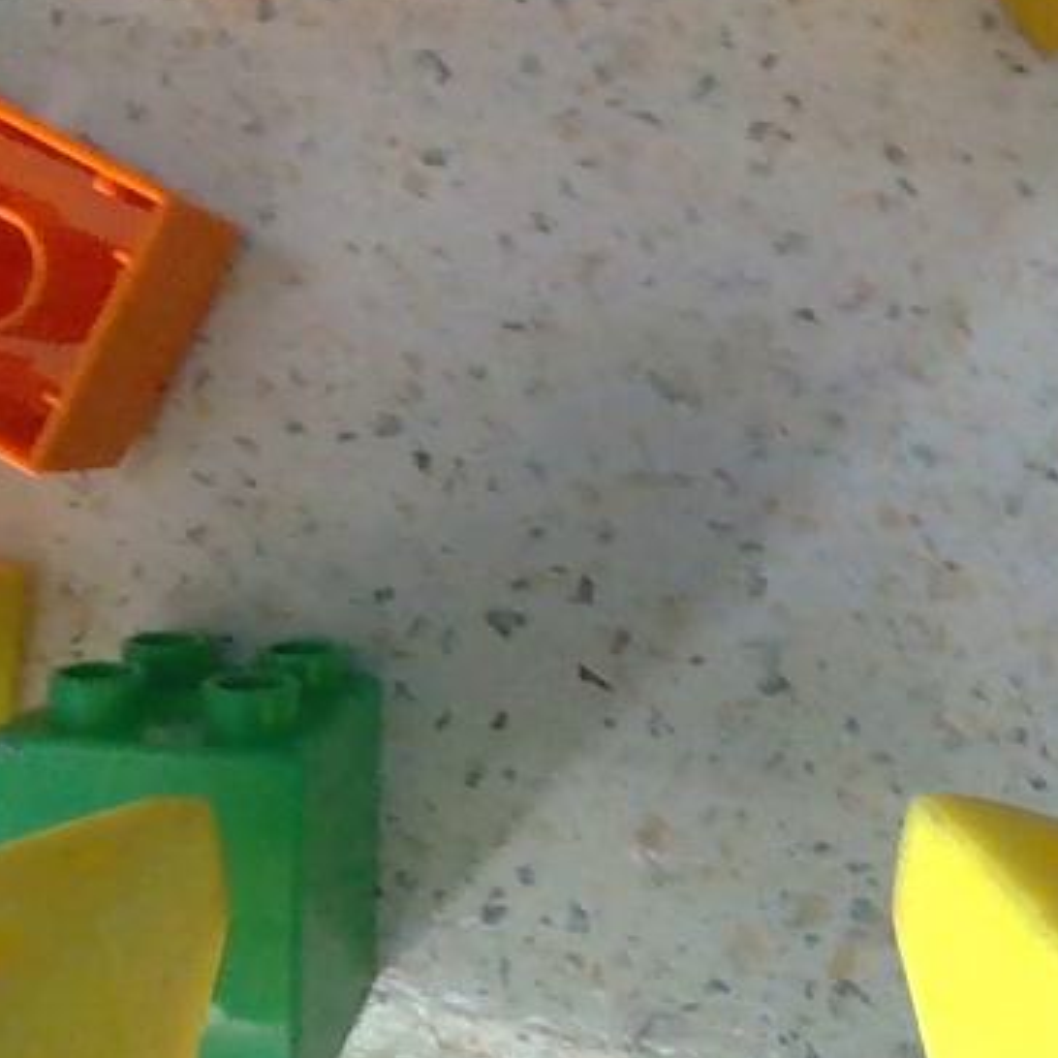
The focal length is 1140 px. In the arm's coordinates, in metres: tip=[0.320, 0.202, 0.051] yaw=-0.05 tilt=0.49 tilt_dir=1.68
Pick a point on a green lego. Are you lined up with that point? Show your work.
Green lego: at (274, 739)
Where the gripper would land: (583, 738)
Gap right in the image ≈ -0.027 m
Gap up in the image ≈ 0.007 m
Image right, in the arm's axes = (cos(yaw), sin(yaw)) = (cos(-0.05), sin(-0.05)) = (0.999, -0.050)
Image up, in the arm's axes = (-sin(yaw), cos(yaw)) = (0.050, 0.999)
Move = gap right × image right + gap up × image up = -0.027 × (0.999, -0.050) + 0.007 × (0.050, 0.999) = (-0.027, 0.008) m
Target = tip + move = (0.320, 0.202) + (-0.027, 0.008) = (0.293, 0.210) m
Distance to move = √((-0.027)² + 0.008²) = 0.028 m
Lined up (within 0.02 m)? 0.028 ≥ 0.02, so no
